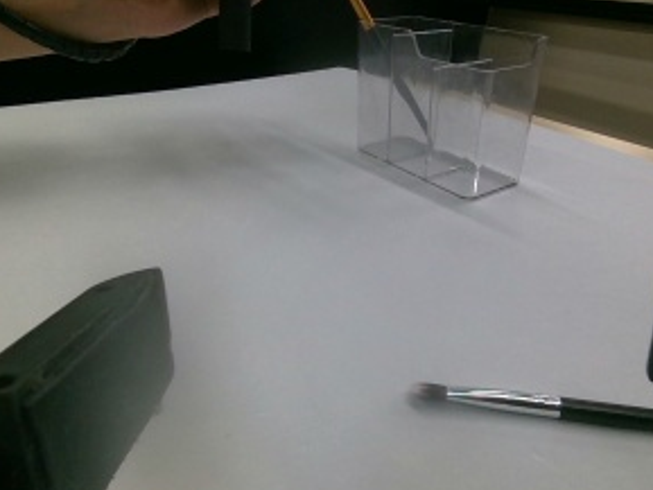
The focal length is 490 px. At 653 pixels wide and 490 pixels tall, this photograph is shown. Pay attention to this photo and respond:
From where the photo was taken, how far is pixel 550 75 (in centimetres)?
145.2

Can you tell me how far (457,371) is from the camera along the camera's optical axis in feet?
0.628

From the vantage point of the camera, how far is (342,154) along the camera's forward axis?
40.6cm

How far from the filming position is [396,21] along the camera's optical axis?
385 millimetres

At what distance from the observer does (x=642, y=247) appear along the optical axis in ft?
0.878

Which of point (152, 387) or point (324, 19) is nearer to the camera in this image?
point (152, 387)

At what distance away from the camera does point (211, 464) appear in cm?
16.2

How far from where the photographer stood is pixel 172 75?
2.408 feet

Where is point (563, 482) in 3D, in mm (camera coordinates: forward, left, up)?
(148, -75, -75)

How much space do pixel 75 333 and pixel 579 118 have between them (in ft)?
5.334

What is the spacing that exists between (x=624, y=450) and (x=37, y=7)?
0.357 m

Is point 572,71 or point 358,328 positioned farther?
point 572,71

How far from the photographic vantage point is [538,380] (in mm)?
184

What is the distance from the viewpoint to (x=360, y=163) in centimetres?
38.8

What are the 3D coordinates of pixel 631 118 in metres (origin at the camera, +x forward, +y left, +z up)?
(1.309, -0.853, 0.354)

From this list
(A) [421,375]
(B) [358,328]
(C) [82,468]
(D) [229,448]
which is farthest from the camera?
(B) [358,328]

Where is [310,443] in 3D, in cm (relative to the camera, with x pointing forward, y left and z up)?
(16.7, 0.5, -6.8)

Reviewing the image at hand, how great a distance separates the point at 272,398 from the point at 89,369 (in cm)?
12.8

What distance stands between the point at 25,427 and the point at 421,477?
0.129 m

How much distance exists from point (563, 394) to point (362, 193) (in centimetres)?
19.8

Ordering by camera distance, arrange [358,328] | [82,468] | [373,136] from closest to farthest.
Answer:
[82,468], [358,328], [373,136]

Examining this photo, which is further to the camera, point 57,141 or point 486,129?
point 57,141

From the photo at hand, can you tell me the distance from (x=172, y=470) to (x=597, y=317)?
186 mm
